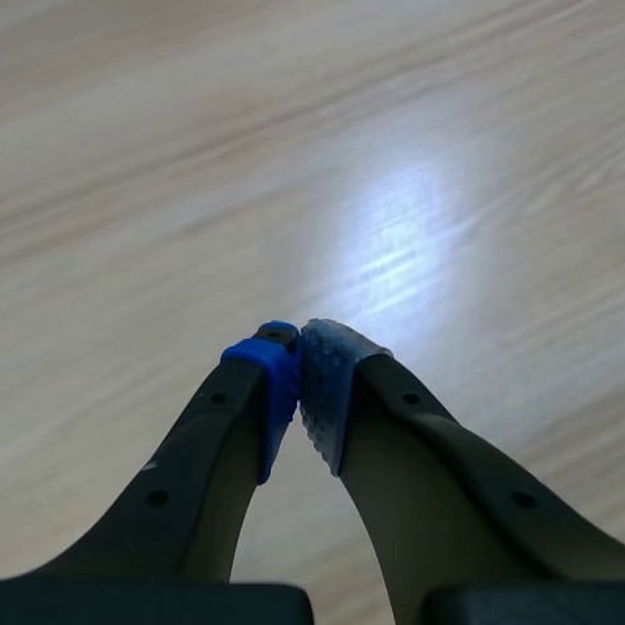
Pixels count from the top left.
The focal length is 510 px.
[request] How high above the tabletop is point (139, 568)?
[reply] Relative to the tabletop, the height of point (139, 568) is 12.0 cm.
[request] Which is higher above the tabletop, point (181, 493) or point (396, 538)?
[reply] The one that's higher is point (181, 493).
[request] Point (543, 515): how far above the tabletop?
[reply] Measured up from the tabletop, point (543, 515) is at 11.4 cm.
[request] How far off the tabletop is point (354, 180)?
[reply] Relative to the tabletop, the height of point (354, 180) is 0.0 cm.
